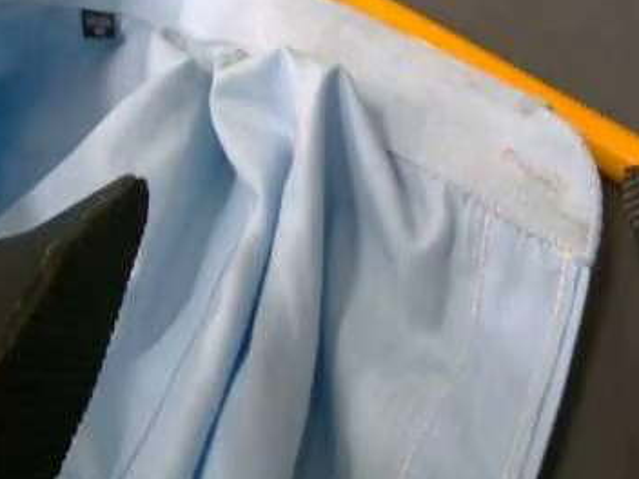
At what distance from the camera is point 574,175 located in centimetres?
15.6

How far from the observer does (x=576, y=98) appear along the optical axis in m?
0.185

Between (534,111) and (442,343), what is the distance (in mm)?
56

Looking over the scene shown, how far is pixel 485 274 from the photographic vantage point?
0.158 m

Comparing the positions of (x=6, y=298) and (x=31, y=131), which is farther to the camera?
(x=31, y=131)

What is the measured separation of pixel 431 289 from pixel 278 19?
0.097m

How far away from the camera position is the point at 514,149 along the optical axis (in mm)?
163

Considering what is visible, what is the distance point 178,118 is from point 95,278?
97mm

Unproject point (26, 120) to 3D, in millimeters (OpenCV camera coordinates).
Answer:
(-121, -37, 243)

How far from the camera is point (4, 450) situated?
0.077 m

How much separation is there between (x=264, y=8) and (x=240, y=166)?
5.9 cm

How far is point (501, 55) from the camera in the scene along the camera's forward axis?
0.204 metres

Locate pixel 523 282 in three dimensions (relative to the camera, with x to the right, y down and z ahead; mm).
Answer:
(53, 8, 153)

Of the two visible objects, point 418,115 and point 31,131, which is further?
point 31,131

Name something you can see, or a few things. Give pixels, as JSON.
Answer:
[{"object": "hanger", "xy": [630, 146]}]

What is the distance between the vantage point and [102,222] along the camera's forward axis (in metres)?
0.102

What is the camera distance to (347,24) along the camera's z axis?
0.196m

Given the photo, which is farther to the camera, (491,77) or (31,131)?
(31,131)
